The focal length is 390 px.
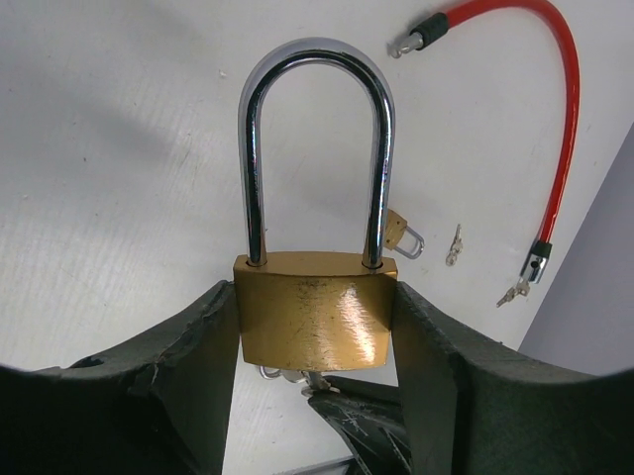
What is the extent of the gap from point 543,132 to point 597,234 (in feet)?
1.067

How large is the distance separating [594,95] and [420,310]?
568 mm

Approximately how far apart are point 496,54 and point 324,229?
0.764 feet

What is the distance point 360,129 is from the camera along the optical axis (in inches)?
11.22

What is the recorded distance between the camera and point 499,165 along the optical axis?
1.393ft

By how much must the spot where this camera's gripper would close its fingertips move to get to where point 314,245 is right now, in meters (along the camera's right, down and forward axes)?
(-0.002, -0.015, 0.149)

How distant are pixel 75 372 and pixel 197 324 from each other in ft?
0.116

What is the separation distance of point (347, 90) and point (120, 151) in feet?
0.496

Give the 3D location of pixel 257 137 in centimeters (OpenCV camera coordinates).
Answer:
(-1.8, -3.1, 11.4)

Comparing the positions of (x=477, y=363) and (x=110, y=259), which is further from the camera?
(x=110, y=259)

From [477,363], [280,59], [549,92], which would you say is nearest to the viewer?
[477,363]

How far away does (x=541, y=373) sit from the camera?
0.209 feet

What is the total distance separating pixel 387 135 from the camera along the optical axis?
11.4 centimetres

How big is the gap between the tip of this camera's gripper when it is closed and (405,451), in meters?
0.102

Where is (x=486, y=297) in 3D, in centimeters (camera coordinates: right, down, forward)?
(23.0, 7.6, 52.6)

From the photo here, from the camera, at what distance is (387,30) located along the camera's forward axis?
0.268 meters

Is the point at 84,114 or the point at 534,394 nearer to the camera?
the point at 534,394

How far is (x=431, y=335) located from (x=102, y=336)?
0.667 feet

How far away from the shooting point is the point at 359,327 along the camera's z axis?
14.2cm

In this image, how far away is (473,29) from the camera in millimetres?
320

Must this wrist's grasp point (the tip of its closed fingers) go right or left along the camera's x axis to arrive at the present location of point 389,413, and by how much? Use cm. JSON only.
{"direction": "right", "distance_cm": 3.3}

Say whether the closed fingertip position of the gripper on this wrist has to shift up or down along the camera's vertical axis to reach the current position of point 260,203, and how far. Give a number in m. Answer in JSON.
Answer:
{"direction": "up", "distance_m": 0.030}

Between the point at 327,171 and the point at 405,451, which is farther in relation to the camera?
the point at 327,171

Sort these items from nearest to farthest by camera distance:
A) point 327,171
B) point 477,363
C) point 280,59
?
1. point 477,363
2. point 280,59
3. point 327,171

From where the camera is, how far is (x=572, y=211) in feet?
1.998

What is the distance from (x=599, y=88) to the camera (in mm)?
511

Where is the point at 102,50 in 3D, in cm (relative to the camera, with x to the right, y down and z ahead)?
(-9.8, -8.7, 17.6)
